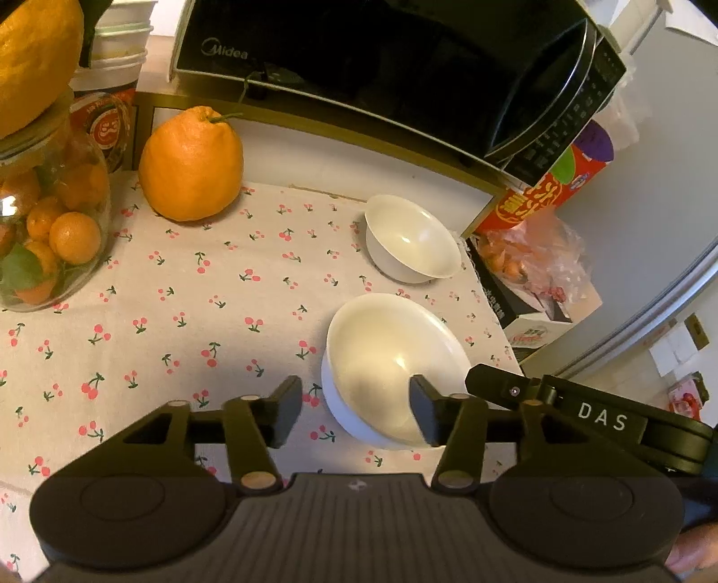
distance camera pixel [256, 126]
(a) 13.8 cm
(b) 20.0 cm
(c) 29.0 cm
(c) 29.0 cm
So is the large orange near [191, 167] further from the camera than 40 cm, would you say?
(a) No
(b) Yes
(a) No
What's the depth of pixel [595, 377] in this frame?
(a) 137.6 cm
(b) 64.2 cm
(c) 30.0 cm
(b) 64.2 cm
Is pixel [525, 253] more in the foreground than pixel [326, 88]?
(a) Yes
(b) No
(b) No
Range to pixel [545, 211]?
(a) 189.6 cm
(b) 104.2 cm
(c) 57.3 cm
(c) 57.3 cm
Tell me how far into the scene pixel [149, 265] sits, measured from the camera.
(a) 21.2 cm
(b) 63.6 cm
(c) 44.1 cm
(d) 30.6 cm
(a) 21.2 cm
